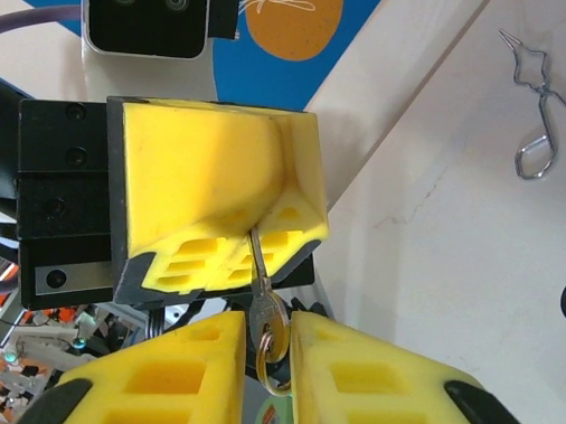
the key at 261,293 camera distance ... 9.4 centimetres
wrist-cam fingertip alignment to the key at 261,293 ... 0.2 centimetres left, then 0.8 centimetres up
